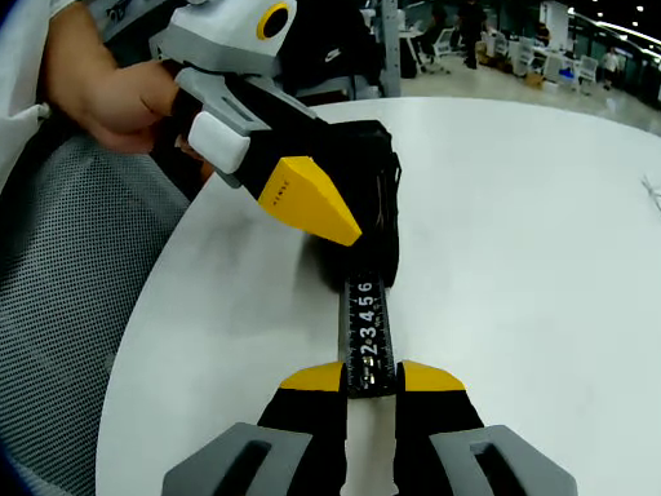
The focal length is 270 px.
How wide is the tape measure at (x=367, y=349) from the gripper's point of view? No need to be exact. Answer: 2 centimetres
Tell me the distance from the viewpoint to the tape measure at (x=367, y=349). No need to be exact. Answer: 12 centimetres
